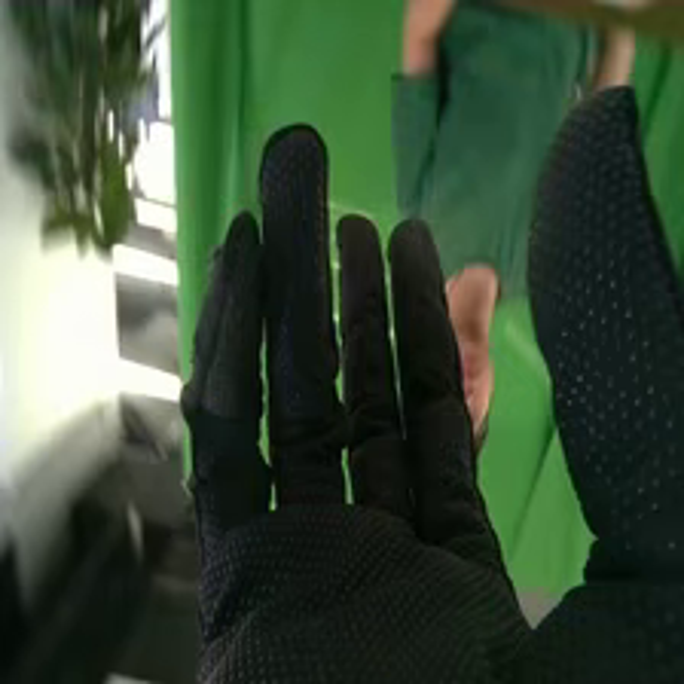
<question>what depth is the spot at pixel (163, 468) at</question>
<answer>2.85m</answer>
<question>What is the distance between the camera and the spot at pixel (83, 154)?</question>
<answer>2.32m</answer>
<question>I need to know: is the spot at pixel (535, 587) over 3m from the camera? Return a boolean.</question>
<answer>false</answer>
<question>I wonder if the spot at pixel (65, 190) is further away from the camera than the spot at pixel (236, 129). Return a boolean.</question>
<answer>true</answer>
<question>Say how far the spot at pixel (83, 154) is from the spot at pixel (535, 587).</question>
<answer>3.01m</answer>
